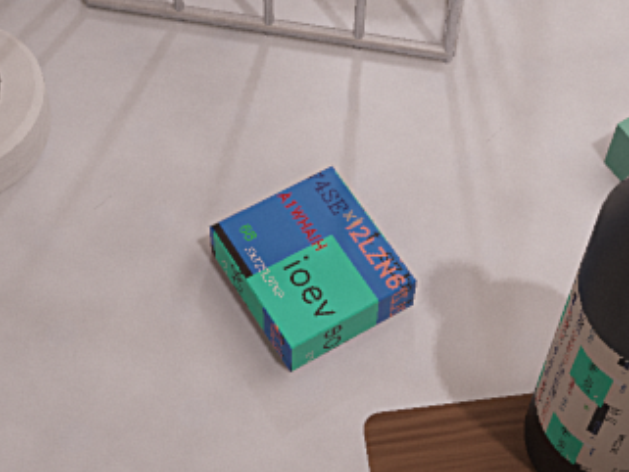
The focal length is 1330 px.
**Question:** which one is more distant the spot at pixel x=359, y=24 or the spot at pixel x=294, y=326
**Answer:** the spot at pixel x=359, y=24

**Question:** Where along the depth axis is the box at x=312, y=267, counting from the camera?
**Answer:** about 67.3 centimeters

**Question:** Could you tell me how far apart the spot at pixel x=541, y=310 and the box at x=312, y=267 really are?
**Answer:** about 12.4 centimeters

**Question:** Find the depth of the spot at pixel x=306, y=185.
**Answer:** about 69.8 centimeters

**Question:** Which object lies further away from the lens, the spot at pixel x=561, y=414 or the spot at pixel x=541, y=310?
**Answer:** the spot at pixel x=541, y=310

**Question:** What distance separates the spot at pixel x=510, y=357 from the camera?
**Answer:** about 67.9 centimeters

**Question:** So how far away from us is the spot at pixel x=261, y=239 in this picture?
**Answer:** about 68.1 centimeters

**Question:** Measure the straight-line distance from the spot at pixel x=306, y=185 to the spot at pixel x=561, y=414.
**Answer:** about 19.1 centimeters

